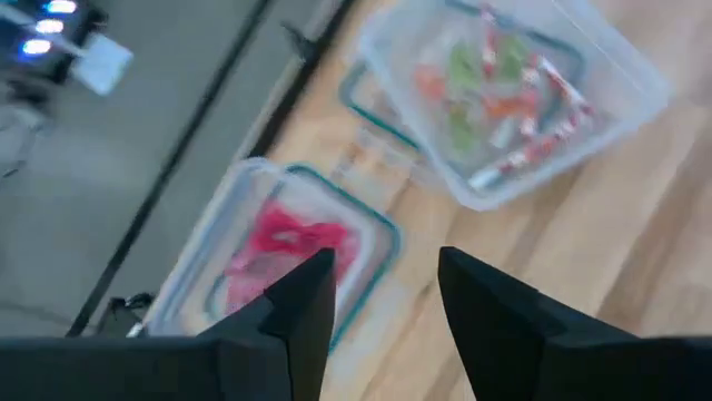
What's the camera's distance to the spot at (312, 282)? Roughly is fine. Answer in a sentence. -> In this image, the depth of the spot at (312, 282) is roughly 8 centimeters.
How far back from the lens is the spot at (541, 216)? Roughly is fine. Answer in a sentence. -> The spot at (541, 216) lies at roughly 36 centimeters from the camera.
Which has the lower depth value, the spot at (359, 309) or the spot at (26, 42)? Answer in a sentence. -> From the camera's viewpoint, the closer of the spot at (359, 309) and the spot at (26, 42) is the spot at (359, 309).
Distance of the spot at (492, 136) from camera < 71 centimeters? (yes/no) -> yes
